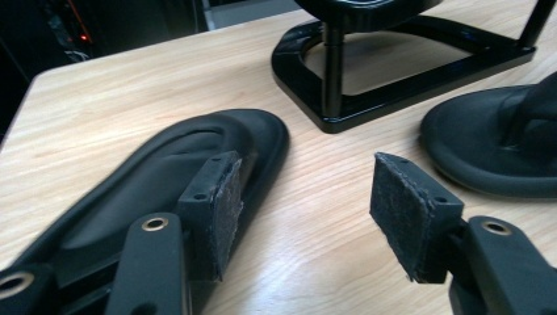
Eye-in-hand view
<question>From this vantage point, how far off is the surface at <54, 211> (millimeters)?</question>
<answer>220 millimeters</answer>
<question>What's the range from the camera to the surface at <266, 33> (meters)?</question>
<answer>0.459 meters</answer>
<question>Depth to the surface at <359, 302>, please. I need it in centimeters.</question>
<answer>15.1 centimeters</answer>
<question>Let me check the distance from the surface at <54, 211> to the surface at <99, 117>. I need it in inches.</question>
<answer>5.3 inches</answer>
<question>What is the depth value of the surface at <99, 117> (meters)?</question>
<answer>0.317 meters</answer>
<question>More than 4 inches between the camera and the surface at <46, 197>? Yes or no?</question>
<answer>Yes</answer>
